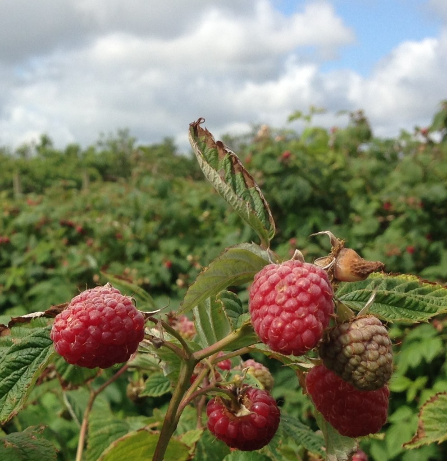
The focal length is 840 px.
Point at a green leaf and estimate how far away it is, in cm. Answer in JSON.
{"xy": [232, 181], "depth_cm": 20.5}
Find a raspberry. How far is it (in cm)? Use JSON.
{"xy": [98, 328], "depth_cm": 20.2}
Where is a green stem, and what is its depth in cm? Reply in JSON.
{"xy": [224, 344], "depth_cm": 20.2}
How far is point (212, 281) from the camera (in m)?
0.198
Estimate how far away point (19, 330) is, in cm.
21.5
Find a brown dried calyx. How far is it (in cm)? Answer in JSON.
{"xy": [346, 263], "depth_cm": 19.8}
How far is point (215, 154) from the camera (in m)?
0.206
